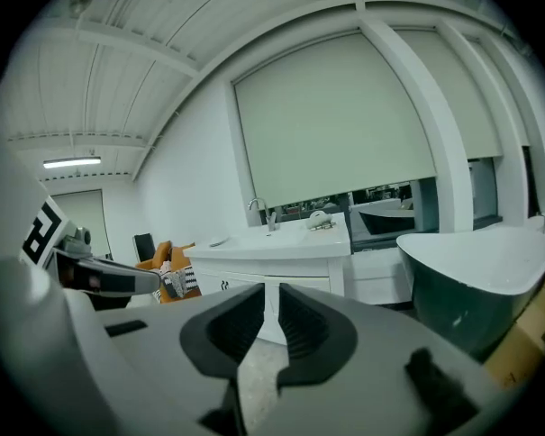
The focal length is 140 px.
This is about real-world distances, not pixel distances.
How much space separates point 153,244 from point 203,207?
2.614 m

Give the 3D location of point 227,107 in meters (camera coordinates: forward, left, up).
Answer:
(1.160, 0.470, 1.165)

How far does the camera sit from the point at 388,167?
79.5 cm

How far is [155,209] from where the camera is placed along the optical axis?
2.308 metres

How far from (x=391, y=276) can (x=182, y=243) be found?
252.1cm

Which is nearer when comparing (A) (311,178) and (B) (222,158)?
(A) (311,178)

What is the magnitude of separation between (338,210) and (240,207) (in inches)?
34.16

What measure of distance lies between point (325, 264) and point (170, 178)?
2.393m

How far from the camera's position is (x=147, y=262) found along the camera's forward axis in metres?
1.872

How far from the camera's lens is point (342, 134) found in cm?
90.7

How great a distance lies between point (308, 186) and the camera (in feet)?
3.629

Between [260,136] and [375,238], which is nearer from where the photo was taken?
[375,238]

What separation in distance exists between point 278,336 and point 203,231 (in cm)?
137.1

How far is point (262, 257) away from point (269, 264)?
0.211ft

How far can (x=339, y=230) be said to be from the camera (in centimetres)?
61.2

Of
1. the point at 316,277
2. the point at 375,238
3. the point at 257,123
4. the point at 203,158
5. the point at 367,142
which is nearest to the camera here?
the point at 316,277

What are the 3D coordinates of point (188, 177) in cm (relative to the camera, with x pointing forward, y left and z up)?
(155.8, 108.5, 53.4)

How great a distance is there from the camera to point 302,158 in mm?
1090

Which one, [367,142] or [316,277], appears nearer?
[316,277]

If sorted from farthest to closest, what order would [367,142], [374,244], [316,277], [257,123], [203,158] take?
[203,158] > [257,123] > [374,244] > [367,142] > [316,277]

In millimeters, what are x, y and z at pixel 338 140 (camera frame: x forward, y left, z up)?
(932, -521, 616)

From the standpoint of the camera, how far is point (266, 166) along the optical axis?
1259 mm

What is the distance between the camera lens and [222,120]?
1.197 meters
